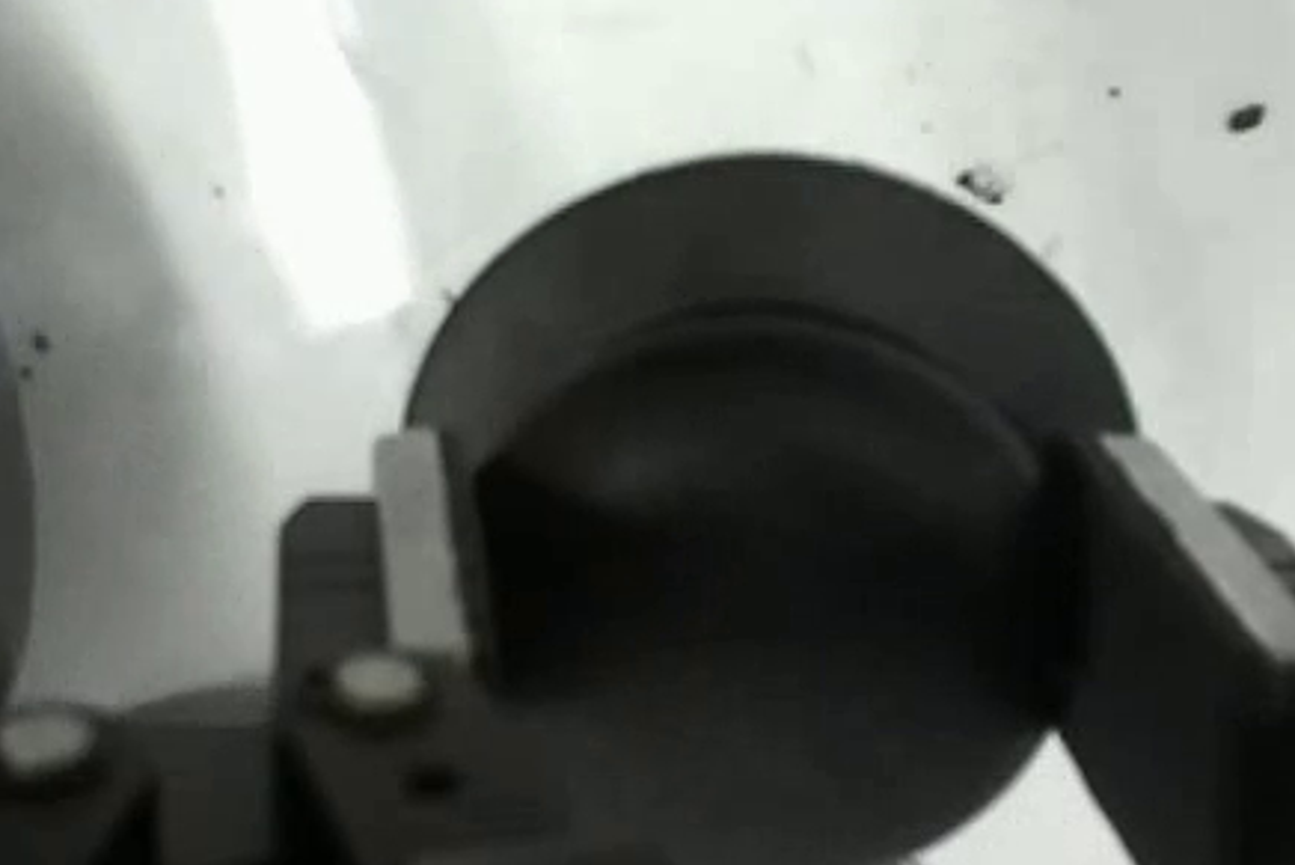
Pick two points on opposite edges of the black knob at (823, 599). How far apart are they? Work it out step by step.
True size ≈ 5.5 cm
Endpoints: (695, 162), (899, 855)
Size in the image = √((899 - 695)² + (855 - 162)²) = 722 px
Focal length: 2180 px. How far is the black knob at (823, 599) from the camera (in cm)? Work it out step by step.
Depth = focal length × true size / size in the image = 2180 × 5.5 / 722 = 16.6 cm
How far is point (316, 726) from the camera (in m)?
0.124
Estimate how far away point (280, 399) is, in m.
0.356
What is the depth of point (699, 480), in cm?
15.5
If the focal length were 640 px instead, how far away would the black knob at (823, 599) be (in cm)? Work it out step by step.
Depth = focal length × true size / size in the image = 640 × 5.5 / 722 = 4.9 cm
